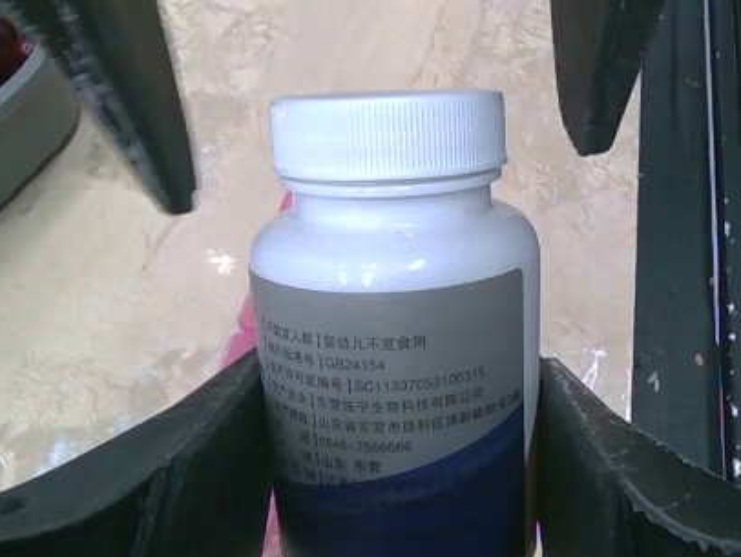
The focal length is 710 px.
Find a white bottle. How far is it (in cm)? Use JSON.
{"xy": [395, 280], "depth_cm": 10.2}
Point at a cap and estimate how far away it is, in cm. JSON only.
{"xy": [407, 134], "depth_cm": 10.3}
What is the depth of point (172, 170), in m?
0.113
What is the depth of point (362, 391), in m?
0.106
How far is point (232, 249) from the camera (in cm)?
35.1
